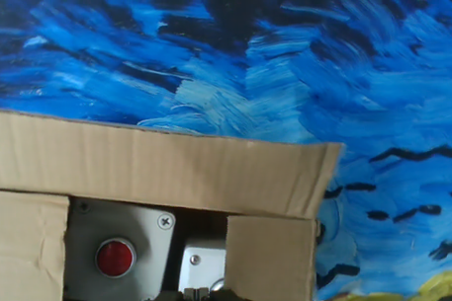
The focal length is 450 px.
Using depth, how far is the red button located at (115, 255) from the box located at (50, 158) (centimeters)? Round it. 9
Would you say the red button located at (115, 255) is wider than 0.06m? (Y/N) N
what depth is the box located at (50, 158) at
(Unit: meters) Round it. 0.25
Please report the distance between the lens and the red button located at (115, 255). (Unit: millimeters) 313
